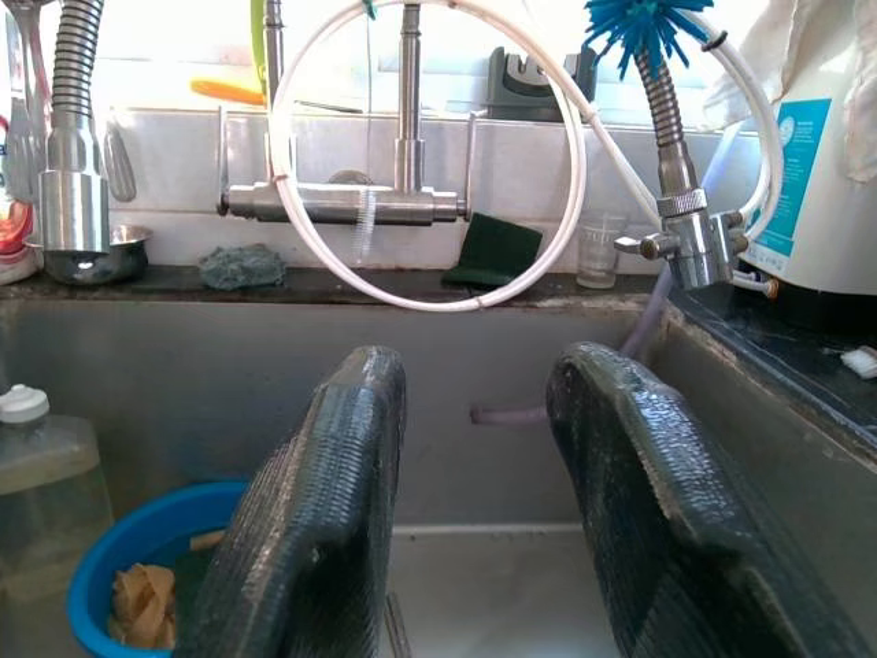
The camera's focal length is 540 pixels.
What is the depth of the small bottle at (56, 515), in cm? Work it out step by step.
Real size ≈ 13.9 cm
Opposite edges: (56, 416), (56, 594)
Size in pixels = 594 − 416 = 178 px
Depth = focal length × real size / size in pixels = 540 × 13.9 / 178 = 42.2 cm
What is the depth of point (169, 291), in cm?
41.4
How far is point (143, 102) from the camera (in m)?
0.434
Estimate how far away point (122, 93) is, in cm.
44.2
